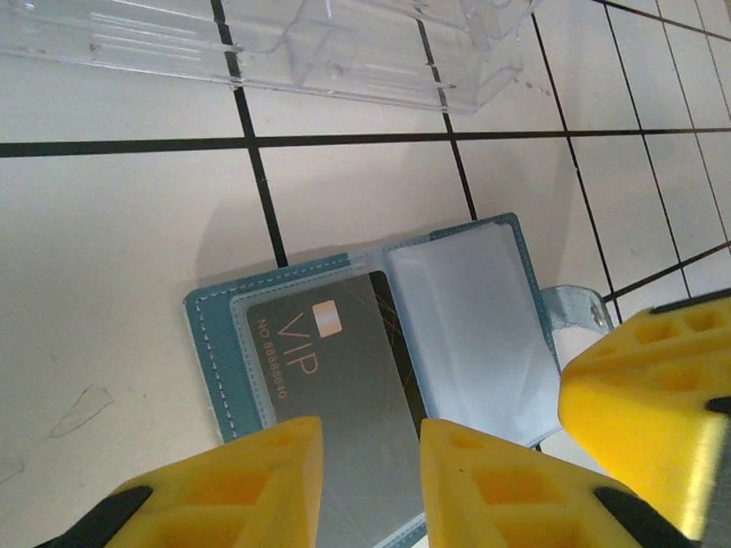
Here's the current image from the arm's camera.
Between the point at (460, 65) and the point at (671, 413), the one closer to the camera is the point at (671, 413).
The camera sees the point at (96, 171) at a depth of 5.0 inches.
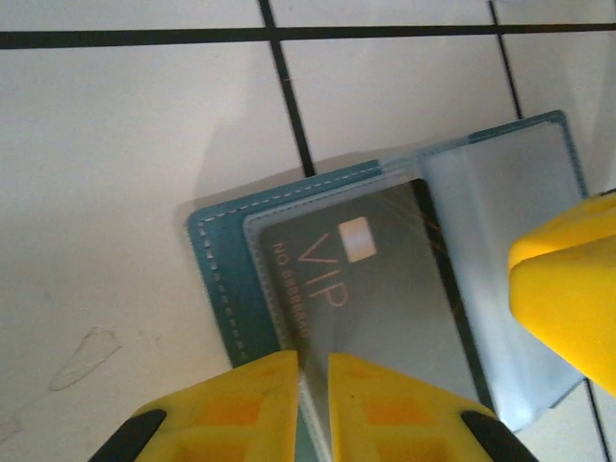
Between the point at (510, 401) and the point at (227, 288), the one closer to the camera is the point at (227, 288).
The camera sees the point at (126, 65) at a depth of 3.6 inches.
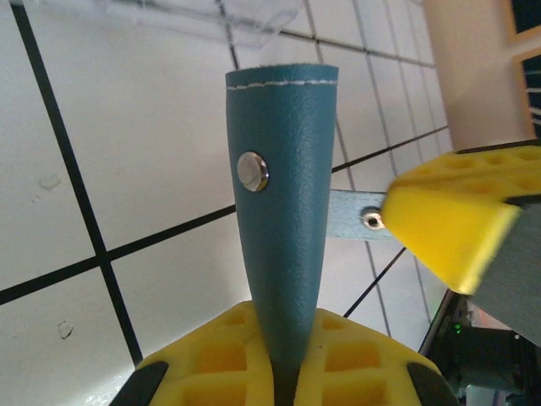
Between the point at (434, 353) and the point at (455, 68), the one closer to the camera is the point at (434, 353).
The camera sees the point at (374, 46) at a depth of 13.8 inches.
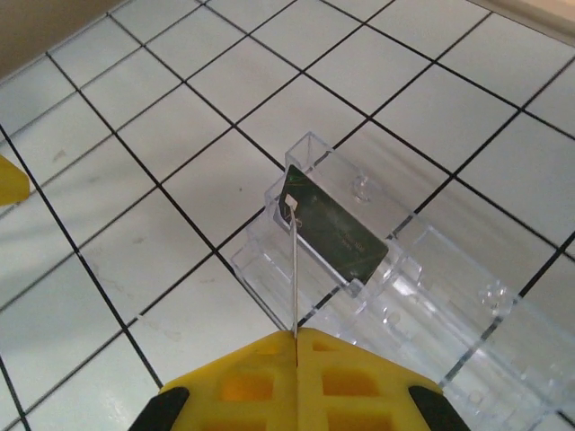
Between the point at (116, 362) and the point at (324, 211), the one closer to the camera is the point at (324, 211).
The camera sees the point at (181, 13) at a depth of 18.7 inches.
